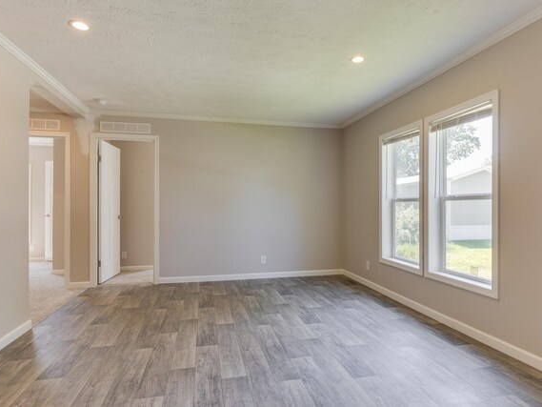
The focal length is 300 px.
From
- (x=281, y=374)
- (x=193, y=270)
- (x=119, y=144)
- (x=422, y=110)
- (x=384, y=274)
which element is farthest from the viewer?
(x=119, y=144)

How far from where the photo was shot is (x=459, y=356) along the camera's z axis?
2237 mm

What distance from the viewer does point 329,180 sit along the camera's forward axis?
16.5ft

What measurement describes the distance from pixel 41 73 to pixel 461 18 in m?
3.71

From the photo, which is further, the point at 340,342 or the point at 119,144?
the point at 119,144

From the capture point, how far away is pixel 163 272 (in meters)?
4.45

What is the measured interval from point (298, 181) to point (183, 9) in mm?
3207

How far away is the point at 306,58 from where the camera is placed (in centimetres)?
271

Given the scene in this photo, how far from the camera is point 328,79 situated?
125 inches

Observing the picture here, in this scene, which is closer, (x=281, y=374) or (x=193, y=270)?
(x=281, y=374)

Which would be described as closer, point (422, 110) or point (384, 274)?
point (422, 110)

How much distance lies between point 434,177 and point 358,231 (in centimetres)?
167

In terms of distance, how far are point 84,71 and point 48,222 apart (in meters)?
4.60

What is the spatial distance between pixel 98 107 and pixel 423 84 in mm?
4084

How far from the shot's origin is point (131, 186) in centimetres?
549

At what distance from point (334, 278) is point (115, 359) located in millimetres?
3266

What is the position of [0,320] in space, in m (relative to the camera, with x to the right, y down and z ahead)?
(-2.17, 0.94, 2.42)

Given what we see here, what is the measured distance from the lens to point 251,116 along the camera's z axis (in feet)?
14.8

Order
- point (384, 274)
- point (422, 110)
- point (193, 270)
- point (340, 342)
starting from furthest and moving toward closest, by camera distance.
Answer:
point (193, 270) → point (384, 274) → point (422, 110) → point (340, 342)

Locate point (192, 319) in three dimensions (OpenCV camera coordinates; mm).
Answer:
(-796, 1187, 3051)

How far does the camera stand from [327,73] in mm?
3031

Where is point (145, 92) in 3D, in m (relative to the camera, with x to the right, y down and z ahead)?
(-1.49, -1.31, 3.56)

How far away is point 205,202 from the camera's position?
181 inches
